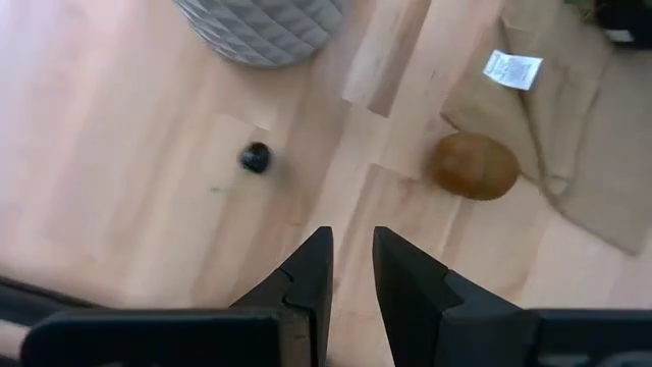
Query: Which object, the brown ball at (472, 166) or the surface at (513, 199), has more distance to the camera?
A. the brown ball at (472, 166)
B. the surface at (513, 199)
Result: B.
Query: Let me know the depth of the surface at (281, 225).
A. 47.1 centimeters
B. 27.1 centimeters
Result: B.
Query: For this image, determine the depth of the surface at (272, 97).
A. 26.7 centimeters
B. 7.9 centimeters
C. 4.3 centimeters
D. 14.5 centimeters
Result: A.
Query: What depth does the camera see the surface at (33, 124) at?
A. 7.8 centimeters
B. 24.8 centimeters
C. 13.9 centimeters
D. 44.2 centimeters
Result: B.
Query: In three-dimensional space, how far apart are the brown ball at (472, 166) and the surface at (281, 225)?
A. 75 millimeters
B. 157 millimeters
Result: B.
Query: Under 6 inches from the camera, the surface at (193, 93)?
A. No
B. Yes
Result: A.
